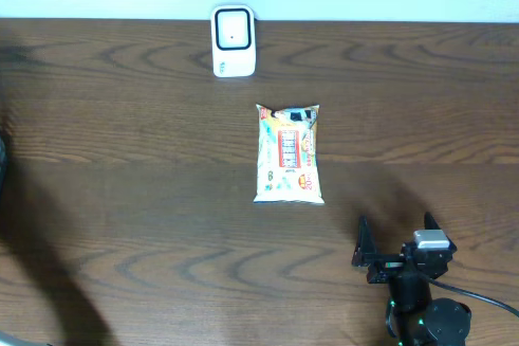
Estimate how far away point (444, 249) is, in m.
0.707
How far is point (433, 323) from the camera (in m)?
0.593
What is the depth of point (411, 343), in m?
0.659
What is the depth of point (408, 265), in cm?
69.2
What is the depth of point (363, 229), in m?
0.747
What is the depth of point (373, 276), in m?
0.717
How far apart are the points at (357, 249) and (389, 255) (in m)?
0.064
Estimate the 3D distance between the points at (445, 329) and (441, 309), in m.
0.024
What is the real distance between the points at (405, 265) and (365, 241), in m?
0.064
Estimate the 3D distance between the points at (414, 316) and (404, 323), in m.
0.049
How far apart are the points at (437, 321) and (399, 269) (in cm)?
10.9
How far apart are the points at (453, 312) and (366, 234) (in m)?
0.169
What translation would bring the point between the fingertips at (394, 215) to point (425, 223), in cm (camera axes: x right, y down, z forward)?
4.8, 1.3, -0.2
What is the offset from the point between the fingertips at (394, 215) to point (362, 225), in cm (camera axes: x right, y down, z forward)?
-5.3, 1.6, -0.4
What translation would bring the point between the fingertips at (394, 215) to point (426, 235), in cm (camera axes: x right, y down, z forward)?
4.9, 3.2, -0.2
